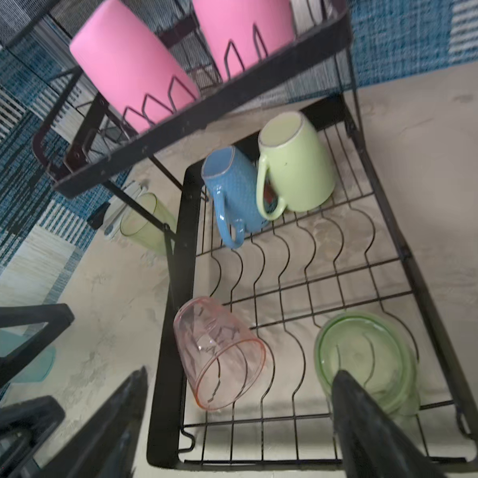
gripper to the pale-green mug located at column 295, row 161 move?? left right up down fwd back
Answer in a sentence.
The fingertips will meet the pale-green mug located at column 295, row 161 after a gripper-frame move of 6.4 cm right, 2.0 cm up and 26.1 cm forward.

gripper to the blue mug located at column 229, row 173 move?? left right up down fwd back
Answer in a sentence.
The fingertips will meet the blue mug located at column 229, row 173 after a gripper-frame move of 1.6 cm left, 0.3 cm up and 27.3 cm forward.

what's the forward distance to the dish rack located at column 330, row 261 from the fingertips along the tool axis
Answer in a sentence.
The approach-axis offset between the TCP and the dish rack located at column 330, row 261 is 22.9 cm.

Is the dish rack located at column 330, row 261 right of the gripper or left of it? Answer in a sentence.
In the photo, the dish rack located at column 330, row 261 is found to the right of the gripper.

